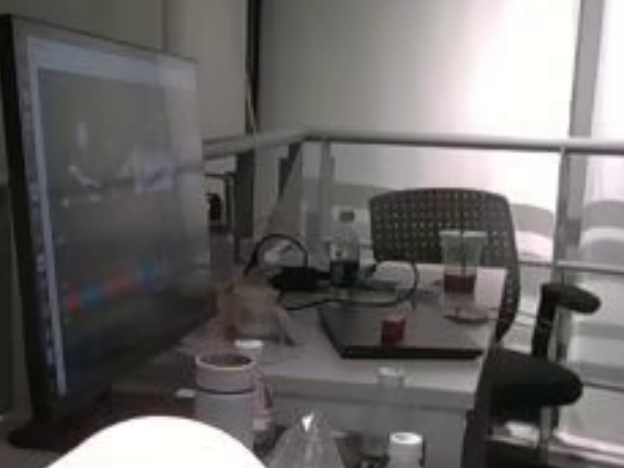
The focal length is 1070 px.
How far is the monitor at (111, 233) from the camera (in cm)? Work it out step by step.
True size ~ 35.5 cm
Edges: (95, 40), (123, 373)
Apparent size = sqrt((123 - 95)**2 + (373 - 40)**2) = 334 px
Depth = focal length * true size / apparent size = 1070 * 35.5 / 334 = 113.7 cm
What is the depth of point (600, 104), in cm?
281.9
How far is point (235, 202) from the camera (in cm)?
260.0
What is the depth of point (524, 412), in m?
2.940
